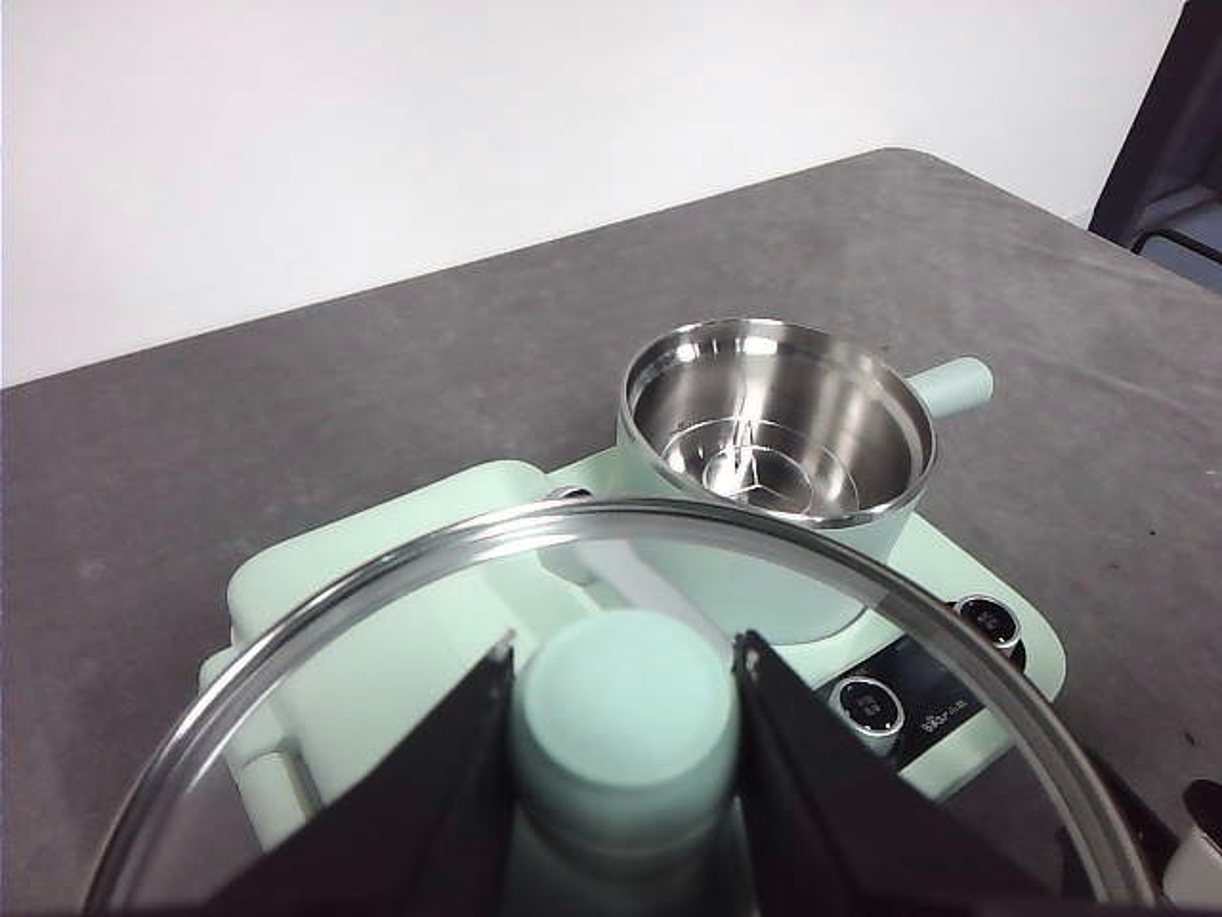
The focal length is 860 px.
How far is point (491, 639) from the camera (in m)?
0.382
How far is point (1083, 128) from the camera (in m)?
1.333
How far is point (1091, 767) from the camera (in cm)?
14.1
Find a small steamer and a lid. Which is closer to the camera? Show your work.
Small steamer: at (776, 447), depth ~ 48.8 cm
Lid: at (382, 633), depth ~ 37.9 cm
Compare the depths: 37.9 < 48.8
Closer to the camera: lid
